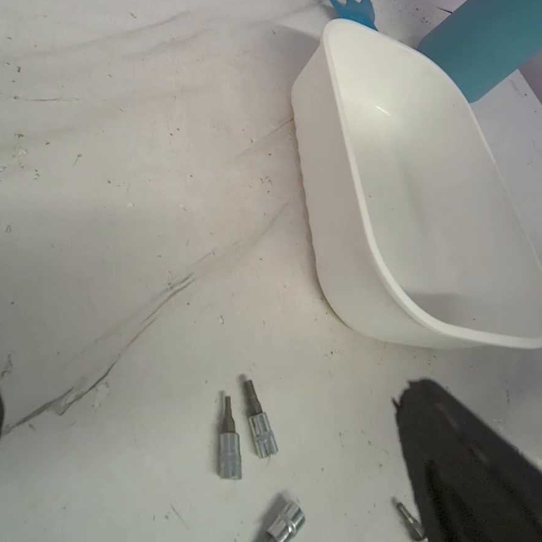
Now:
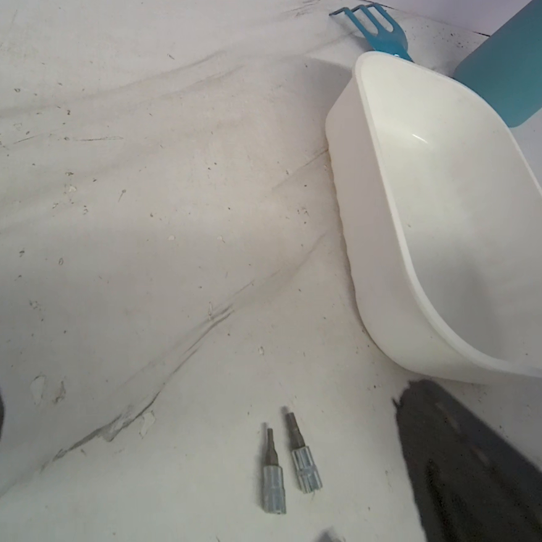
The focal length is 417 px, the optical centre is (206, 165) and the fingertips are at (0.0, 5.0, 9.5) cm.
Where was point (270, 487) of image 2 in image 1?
[226, 453]
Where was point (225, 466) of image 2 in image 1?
[181, 436]
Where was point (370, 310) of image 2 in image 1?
[330, 279]
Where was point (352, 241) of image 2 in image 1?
[314, 211]
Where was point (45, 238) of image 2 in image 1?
out of view
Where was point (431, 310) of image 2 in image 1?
[390, 279]
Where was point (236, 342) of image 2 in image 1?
[195, 311]
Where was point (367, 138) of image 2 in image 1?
[333, 108]
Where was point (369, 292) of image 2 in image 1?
[330, 261]
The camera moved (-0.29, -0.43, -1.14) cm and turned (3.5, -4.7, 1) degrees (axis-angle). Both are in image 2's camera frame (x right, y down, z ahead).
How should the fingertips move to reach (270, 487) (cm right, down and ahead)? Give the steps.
In image 1: (226, 453)
Lens distortion: small
Without the rotation = (226, 453) rotated by (-3.5, 4.7, -1) degrees = (268, 494)
Shift in y = 494 - 487 = 7 px, too small to triangulate
Estimated depth: about 20.9 cm
Right of the camera: about 3.3 cm
Down from the camera: about 15.1 cm
Offset = (right, down, depth) - fingertips = (3.3, 15.1, 20.9) - (0.0, 5.0, 9.5) = (3.3, 10.1, 11.4) cm
Is that point where the fingertips would close? no
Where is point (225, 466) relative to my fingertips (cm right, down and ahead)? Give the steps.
In image 1: (181, 436)
Lens distortion: small
Without the rotation = (181, 436) rotated by (-3.5, 4.7, -1) degrees = (220, 474)
Shift in y = 474 - 466 = 8 px, too small to triangulate
Estimated depth: about 21.0 cm
Right of the camera: about 1.0 cm
Down from the camera: about 14.2 cm
Offset = (right, down, depth) - fingertips = (1.0, 14.2, 21.0) - (0.0, 5.0, 9.5) = (1.0, 9.2, 11.5) cm
Is that point where the fingertips would close? no
